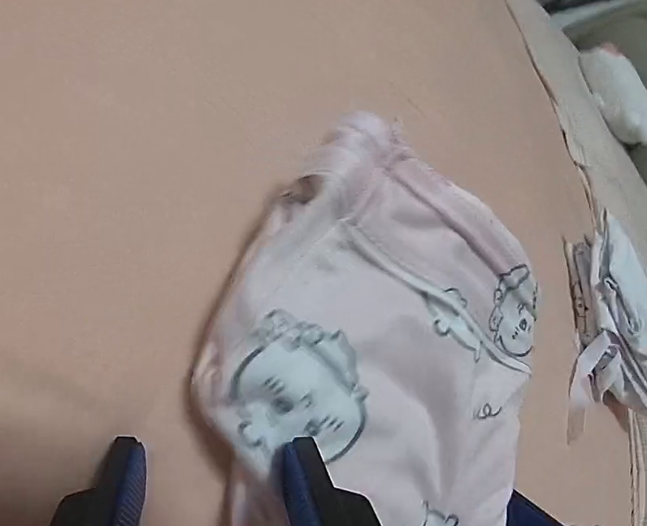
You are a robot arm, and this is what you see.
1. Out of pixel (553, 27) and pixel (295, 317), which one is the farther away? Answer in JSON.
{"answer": "pixel (553, 27)"}
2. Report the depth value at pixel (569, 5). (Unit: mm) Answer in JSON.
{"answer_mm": 1947}
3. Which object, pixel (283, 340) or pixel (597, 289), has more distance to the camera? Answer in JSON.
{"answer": "pixel (597, 289)"}
